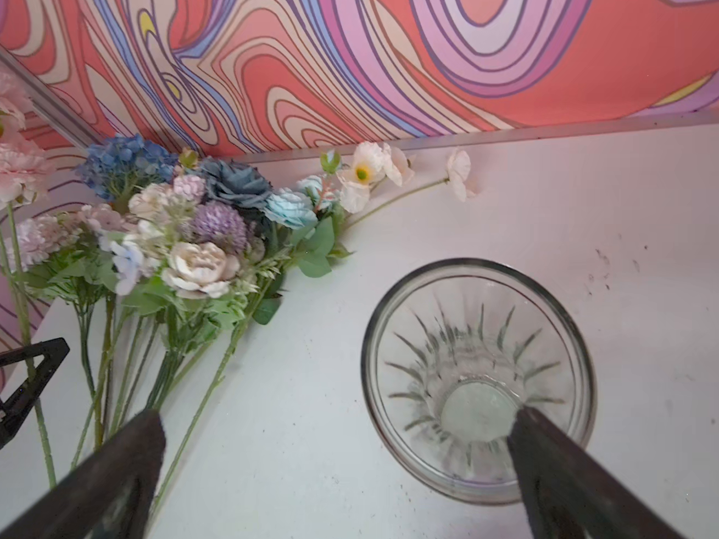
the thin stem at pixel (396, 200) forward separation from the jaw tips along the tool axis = 15in
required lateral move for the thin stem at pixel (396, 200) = Right
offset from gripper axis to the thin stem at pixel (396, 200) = Right 3in, then down 4in
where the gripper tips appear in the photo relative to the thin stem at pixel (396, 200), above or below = Below
